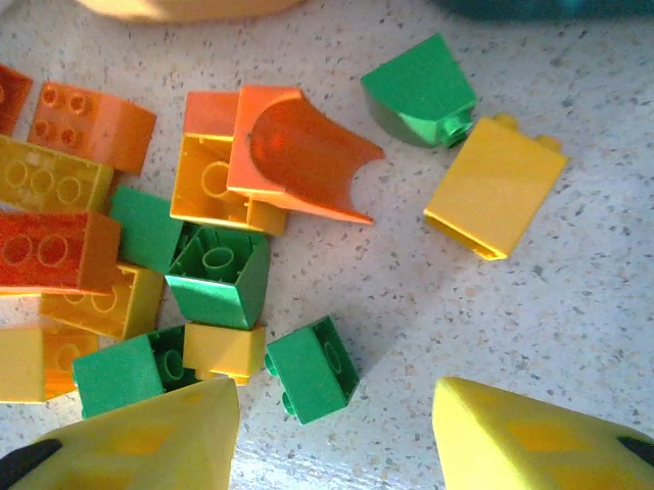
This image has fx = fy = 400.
1. Estimate the physical length of the slanted yellow plastic brick located at (503,174) from the picture. Measure in millimetres. Leave out the unit.
44
2. Width of the slanted yellow plastic brick located at (503,174) please. Measure in millimetres. Leave out the unit.
31
3. distance camera the green brick located at (310,359)
Measure in millimetres. Leave out the unit.
143
4. What's the depth of the slanted yellow plastic brick located at (503,174) in this frame, in millimetres? Leave out the unit.
132
